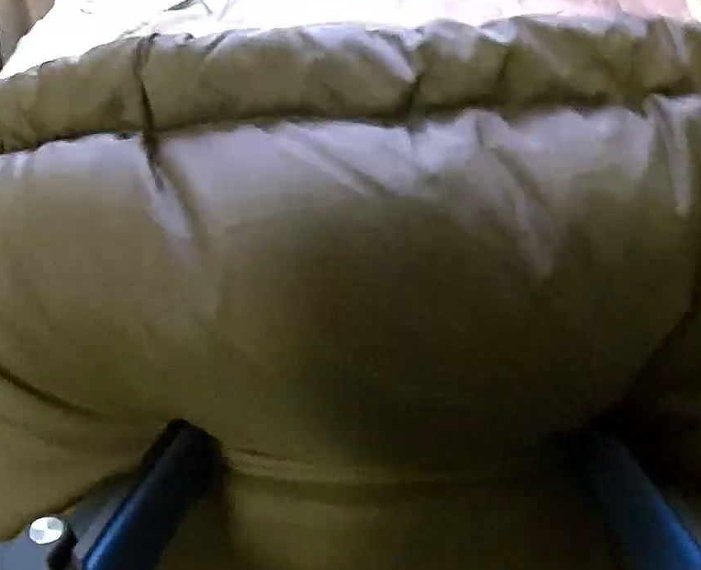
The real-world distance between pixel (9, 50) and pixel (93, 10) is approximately 97 cm.
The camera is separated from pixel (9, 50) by 126 cm.
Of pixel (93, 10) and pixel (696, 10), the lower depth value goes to pixel (696, 10).
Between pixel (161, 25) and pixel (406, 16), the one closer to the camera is pixel (406, 16).
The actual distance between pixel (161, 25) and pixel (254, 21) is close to 15 cm.
